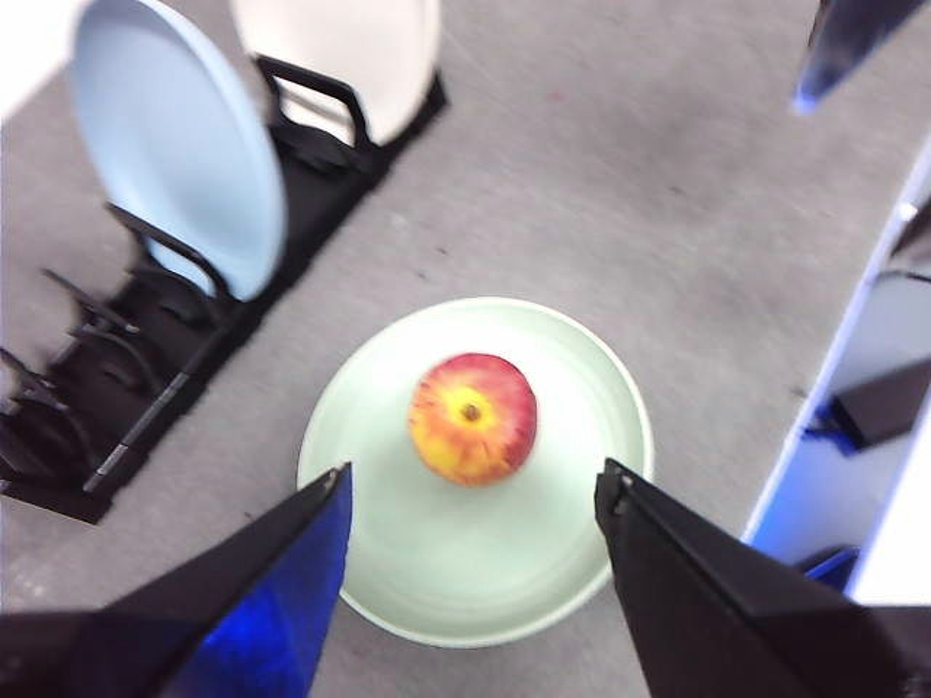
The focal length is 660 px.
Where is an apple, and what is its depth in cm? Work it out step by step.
Pixel: (473, 406)
Edges: (472, 354), (472, 484)
Span in pixels = 484 - 354 = 130 px
Physical span ≈ 6.8 cm
Distance = focal length × physical span / span in pixels = 660 × 6.8 / 130 = 34.5 cm
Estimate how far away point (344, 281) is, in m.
0.48
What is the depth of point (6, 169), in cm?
64.5
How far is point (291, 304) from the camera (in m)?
0.48
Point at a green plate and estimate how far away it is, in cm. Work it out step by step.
Pixel: (454, 566)
Edges: (419, 313), (543, 627)
Span in pixels = √((543 - 419)² + (627 - 313)²) = 338 px
Physical span ≈ 20.0 cm
Distance = focal length × physical span / span in pixels = 660 × 20.0 / 338 = 39.1 cm
